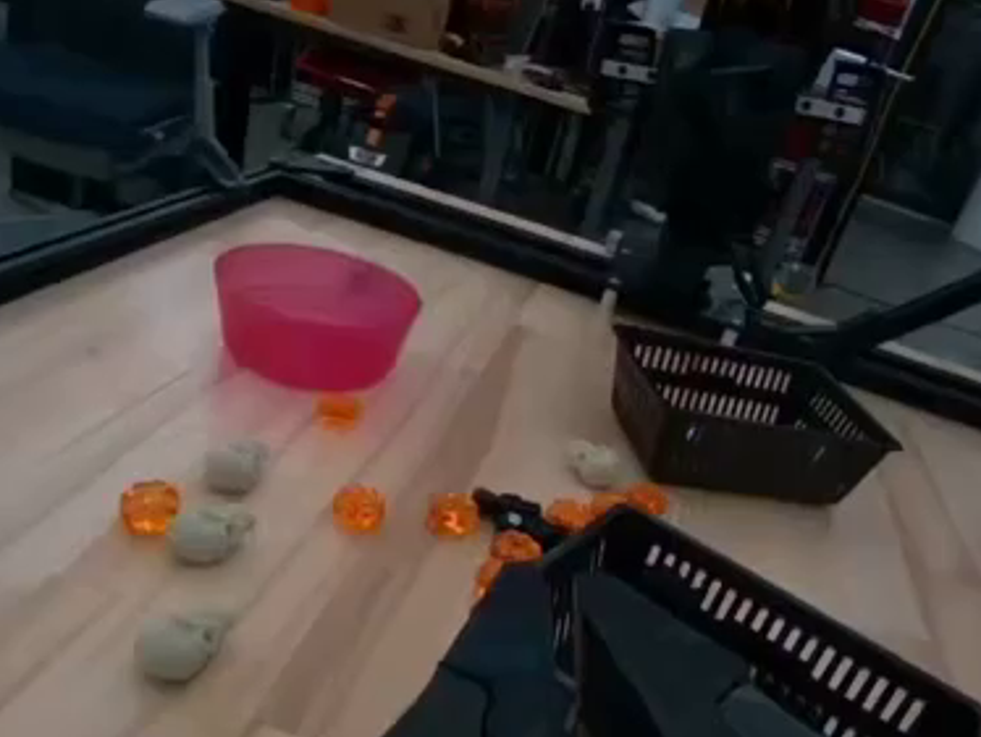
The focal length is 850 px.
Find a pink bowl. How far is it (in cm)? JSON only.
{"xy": [355, 300], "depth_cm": 53.2}
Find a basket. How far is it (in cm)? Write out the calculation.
Position in the image: (706, 447)
Edge pixels: (612, 397), (887, 452)
Size in the image = sqrt((887 - 612)**2 + (452 - 397)**2) = 280 px
True size ~ 16.5 cm
Depth = focal length * true size / size in the image = 850 * 16.5 / 280 = 50.1 cm
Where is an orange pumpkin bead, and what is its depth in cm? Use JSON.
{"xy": [455, 517], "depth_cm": 39.4}
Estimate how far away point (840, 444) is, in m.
0.488
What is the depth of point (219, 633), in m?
0.294
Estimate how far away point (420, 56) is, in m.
2.581
